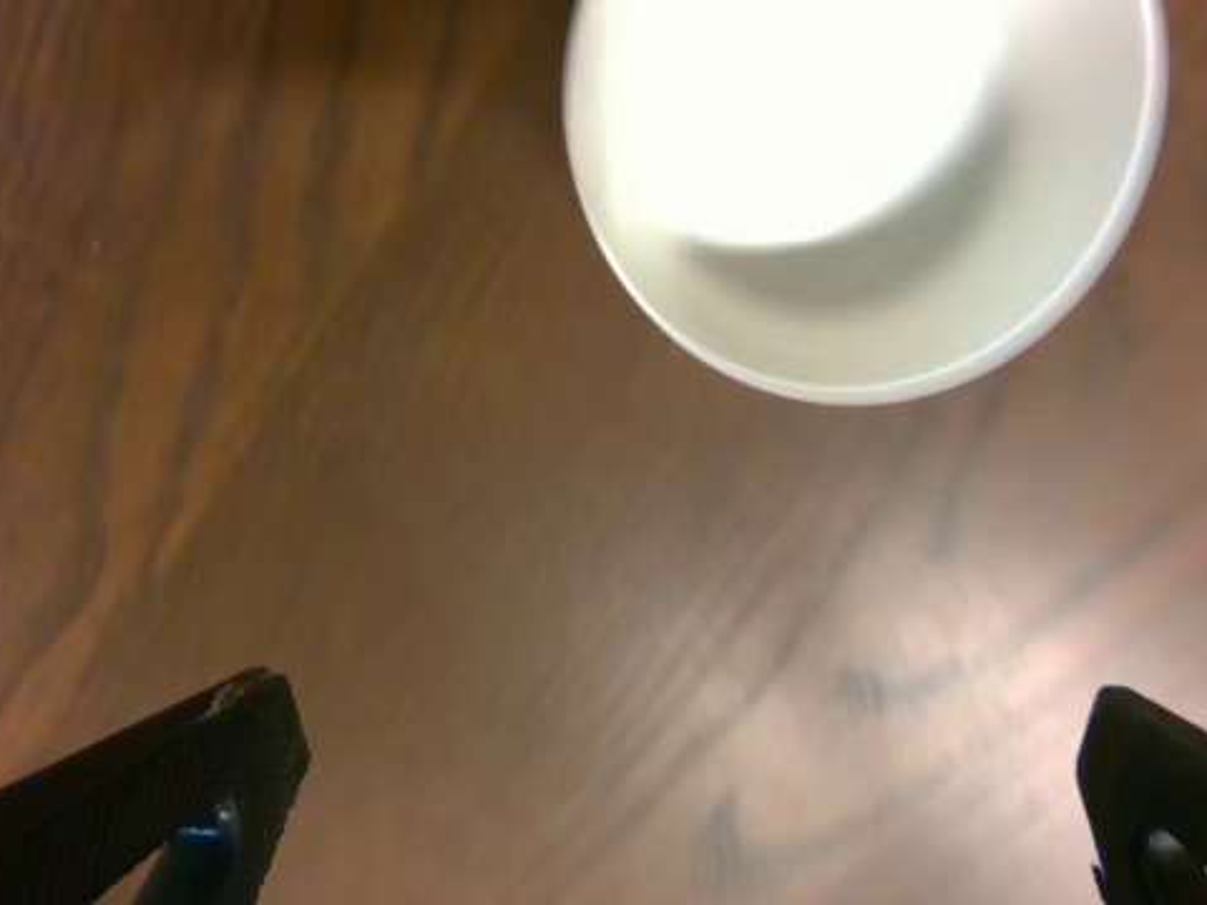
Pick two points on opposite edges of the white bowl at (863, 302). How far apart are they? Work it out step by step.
Real size ≈ 12.6 cm
Opposite edges: (582, 202), (1137, 202)
Size in pixels = 1137 − 582 = 555 px
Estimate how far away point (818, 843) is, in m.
0.26
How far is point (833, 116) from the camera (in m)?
0.21
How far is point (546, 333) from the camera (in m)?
0.22
